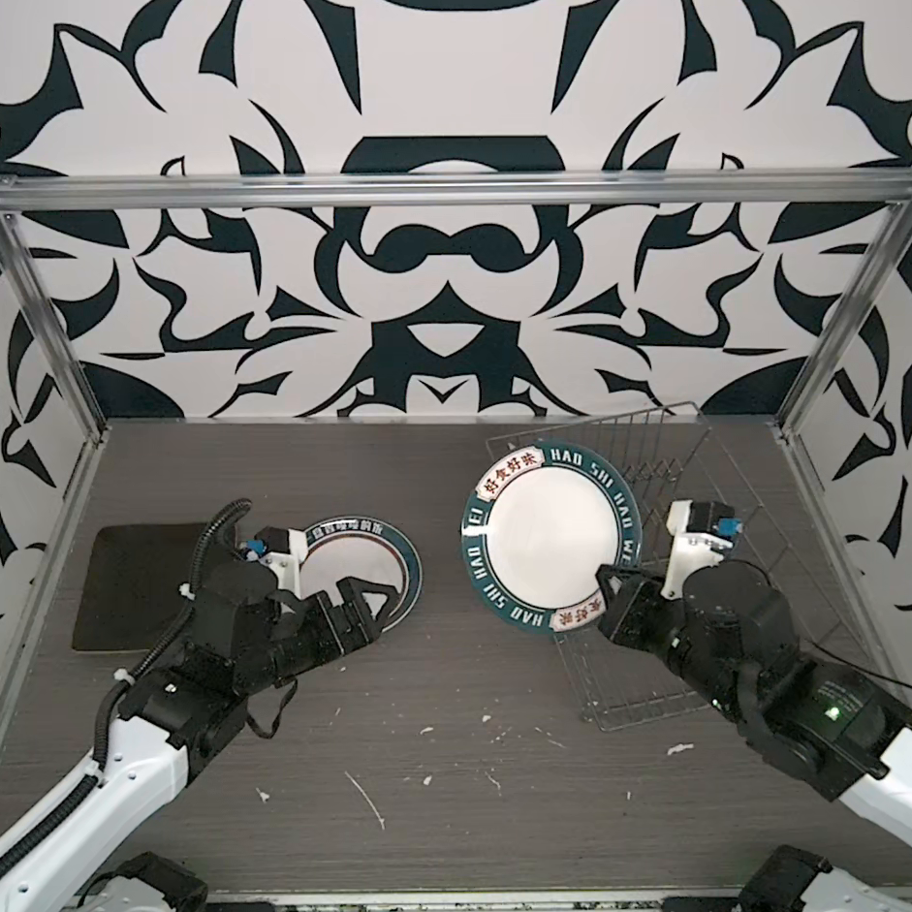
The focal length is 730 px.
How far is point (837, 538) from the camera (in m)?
1.162
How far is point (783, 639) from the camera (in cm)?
53.0
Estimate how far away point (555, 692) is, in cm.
91.0
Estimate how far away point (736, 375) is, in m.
1.231
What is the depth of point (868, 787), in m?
0.481
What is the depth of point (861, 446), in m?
1.106
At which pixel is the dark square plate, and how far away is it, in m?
(111, 553), 1.049 m
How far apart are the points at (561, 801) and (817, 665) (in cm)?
40.2
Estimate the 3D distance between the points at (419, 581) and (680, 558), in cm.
43.7
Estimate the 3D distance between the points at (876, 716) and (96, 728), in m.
0.552
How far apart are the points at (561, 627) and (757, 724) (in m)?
0.246
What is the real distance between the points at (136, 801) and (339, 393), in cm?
83.2
